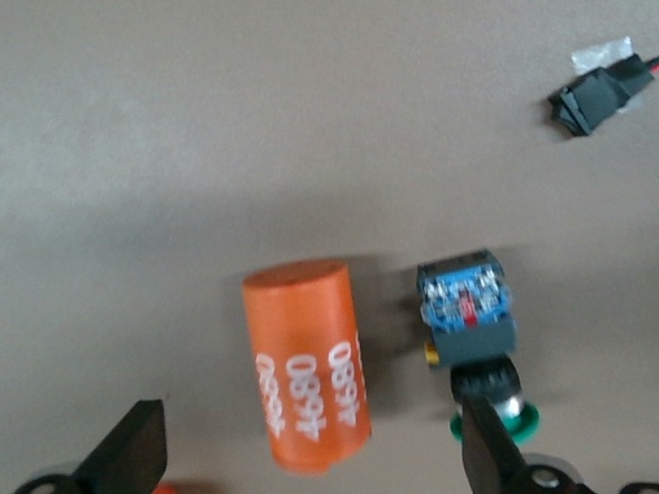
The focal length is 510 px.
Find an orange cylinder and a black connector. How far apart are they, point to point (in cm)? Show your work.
Orange cylinder: at (299, 303), depth ≈ 19.5 cm
Black connector: at (599, 92), depth ≈ 20.0 cm
Gap in the image plane ≈ 14.5 cm
Depth gap = 20.0 - 19.5 = 0.5 cm
Total distance = √(gap in the image plane² + depth gap²) = √(14.5² + 0.5²) = 14.5 cm
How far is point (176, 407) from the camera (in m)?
0.25
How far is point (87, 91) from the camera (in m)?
0.23
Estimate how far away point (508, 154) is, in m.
0.22
